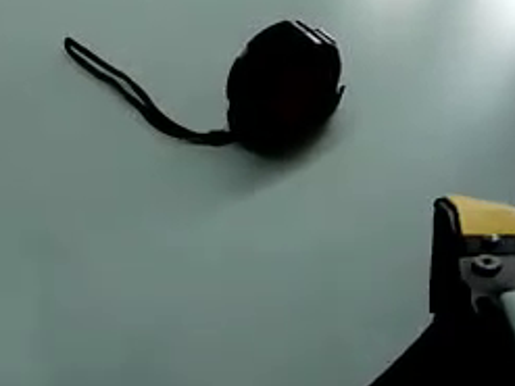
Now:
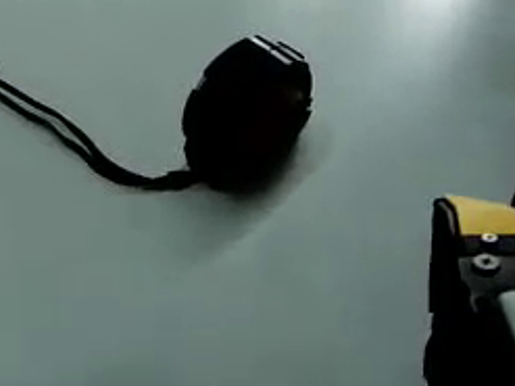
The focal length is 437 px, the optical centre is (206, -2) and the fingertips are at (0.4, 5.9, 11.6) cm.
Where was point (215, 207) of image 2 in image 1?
[249, 167]
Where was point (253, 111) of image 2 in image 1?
[288, 82]
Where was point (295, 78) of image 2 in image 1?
[325, 58]
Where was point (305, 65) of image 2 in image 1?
[334, 48]
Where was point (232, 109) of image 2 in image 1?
[270, 79]
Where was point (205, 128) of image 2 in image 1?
[245, 93]
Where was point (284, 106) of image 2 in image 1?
[317, 82]
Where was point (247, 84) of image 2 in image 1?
[283, 58]
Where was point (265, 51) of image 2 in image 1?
[301, 32]
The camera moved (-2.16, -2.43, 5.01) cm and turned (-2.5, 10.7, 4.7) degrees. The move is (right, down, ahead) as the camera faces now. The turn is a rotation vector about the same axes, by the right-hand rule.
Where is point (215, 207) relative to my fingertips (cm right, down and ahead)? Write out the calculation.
In image 1: (249, 167)
Lens distortion: too large to triangulate
Depth by eye ≈ 25.2 cm
Right of the camera ≈ 0.6 cm
Down from the camera ≈ 13.1 cm
From the fingertips = (right, down, depth) - fingertips = (0.6, 13.1, 25.2) - (0.4, 5.9, 11.6) = (0.2, 7.2, 13.6) cm
Between the fingers? no
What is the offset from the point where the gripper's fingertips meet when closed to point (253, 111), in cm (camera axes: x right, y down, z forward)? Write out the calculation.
In image 1: (288, 82)
Lens distortion: small
Without the rotation = (288, 82) rotated by (2.5, -10.7, -4.7) degrees = (211, 57)
Parallax in y = 57 - 111 = -54 px
Pixels from centre = 57 - (-2) = 59 px
Depth = (focal length * move down - pixels from centre * move ahead) / parallax = (437 * (-2.43) - 59 * 5.01) / (-54) = (-1061.91 - 295.59) / (-54) = -1357.5 / (-54) = 25.1 cm
Right of the camera ≈ 2.8 cm
Down from the camera ≈ 6.7 cm
From the fingertips = (right, down, depth) - fingertips = (2.8, 6.7, 25.1) - (0.4, 5.9, 11.6) = (2.4, 0.8, 13.5) cm
Between the fingers? no
